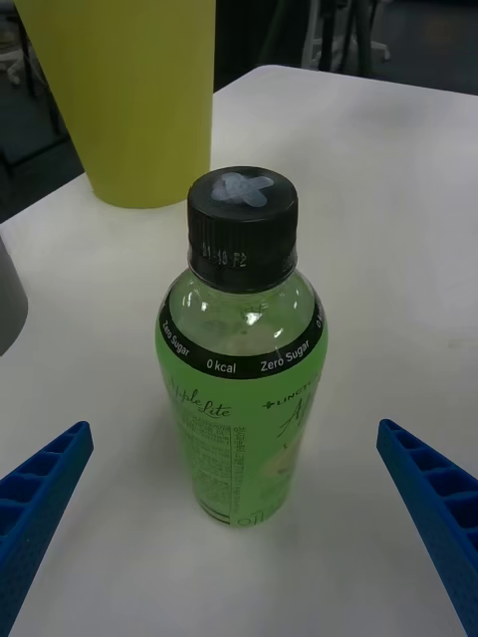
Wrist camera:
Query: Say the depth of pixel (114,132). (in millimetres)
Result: 399mm or so.
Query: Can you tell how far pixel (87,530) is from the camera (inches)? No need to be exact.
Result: It's 9in away.
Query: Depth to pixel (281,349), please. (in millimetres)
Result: The camera is 120mm from pixel (281,349).
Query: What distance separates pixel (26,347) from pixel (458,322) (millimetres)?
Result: Roughly 376mm.
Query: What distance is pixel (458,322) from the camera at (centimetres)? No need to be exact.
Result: Around 34cm.
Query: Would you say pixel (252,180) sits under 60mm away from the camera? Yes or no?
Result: No.
